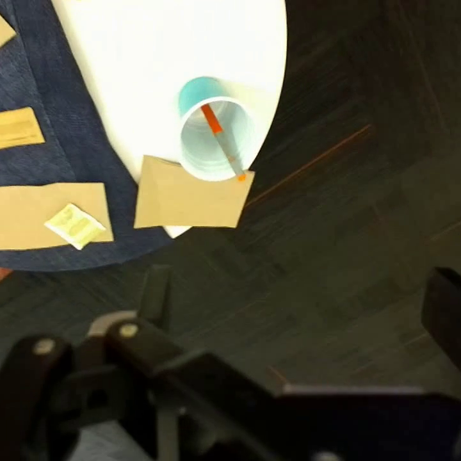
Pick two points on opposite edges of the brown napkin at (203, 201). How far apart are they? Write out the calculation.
Actual size ≈ 16.1 cm
Edge pixels: (138, 191), (242, 207)
Size in the image = √((242 - 138)² + (207 - 191)²) = 105 px
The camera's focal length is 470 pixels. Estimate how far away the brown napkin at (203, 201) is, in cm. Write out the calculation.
Distance from the camera = focal length × actual size / size in the image = 470 × 16.1 / 105 = 72.1 cm
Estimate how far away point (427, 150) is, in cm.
161.9
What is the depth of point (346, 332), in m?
2.167
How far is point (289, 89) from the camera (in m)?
1.398
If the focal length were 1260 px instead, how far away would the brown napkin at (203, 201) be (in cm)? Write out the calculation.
Distance from the camera = focal length × actual size / size in the image = 1260 × 16.1 / 105 = 193.2 cm
